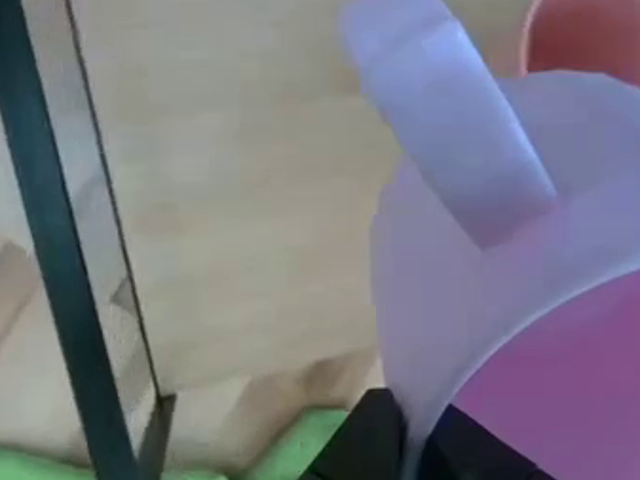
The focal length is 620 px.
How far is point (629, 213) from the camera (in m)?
0.085
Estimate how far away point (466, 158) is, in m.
0.086
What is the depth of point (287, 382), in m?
0.359
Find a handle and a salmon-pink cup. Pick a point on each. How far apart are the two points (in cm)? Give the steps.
Handle: pixel (430, 86), depth ≈ 8.0 cm
Salmon-pink cup: pixel (623, 25), depth ≈ 22.8 cm
Gap in the image plane ≈ 11.8 cm
Depth gap = 22.8 − 8.0 = 14.8 cm
Total distance = √(gap in the image plane² + depth gap²) = √(11.8² + 14.8²) = 18.9 cm
